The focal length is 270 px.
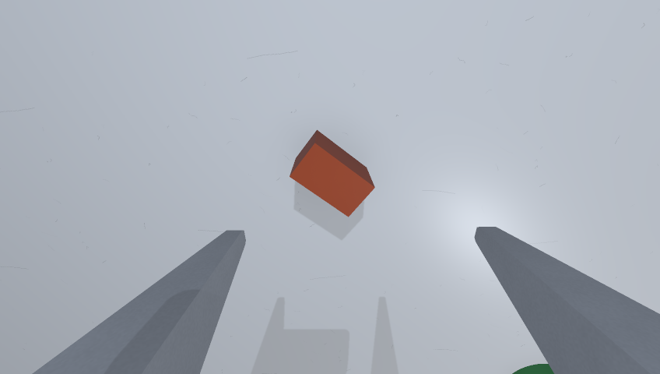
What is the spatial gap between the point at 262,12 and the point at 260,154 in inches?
4.52

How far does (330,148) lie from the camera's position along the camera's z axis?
223mm

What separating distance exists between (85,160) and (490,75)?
372mm

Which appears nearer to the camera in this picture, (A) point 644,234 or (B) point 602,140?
(B) point 602,140

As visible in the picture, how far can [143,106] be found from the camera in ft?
0.781

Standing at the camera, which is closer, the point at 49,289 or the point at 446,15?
the point at 446,15

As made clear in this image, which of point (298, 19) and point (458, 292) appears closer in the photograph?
point (298, 19)

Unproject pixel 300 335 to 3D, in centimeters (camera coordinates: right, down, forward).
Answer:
(-3.8, 18.9, 35.0)

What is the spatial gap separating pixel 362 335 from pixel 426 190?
21.0 cm

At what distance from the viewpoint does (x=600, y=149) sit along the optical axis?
0.850 feet

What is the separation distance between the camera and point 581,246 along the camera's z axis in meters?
0.302

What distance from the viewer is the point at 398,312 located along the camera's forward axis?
337 mm

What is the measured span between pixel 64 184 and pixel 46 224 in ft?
0.189

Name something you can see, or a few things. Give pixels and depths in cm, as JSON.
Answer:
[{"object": "block", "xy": [331, 174], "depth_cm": 21.2}]

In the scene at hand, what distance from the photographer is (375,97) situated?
23.8 cm

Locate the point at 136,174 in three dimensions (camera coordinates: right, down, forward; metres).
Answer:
(-0.185, -0.012, 0.263)

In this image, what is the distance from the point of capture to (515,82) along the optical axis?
235 millimetres

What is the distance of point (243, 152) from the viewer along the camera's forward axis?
25.5 cm
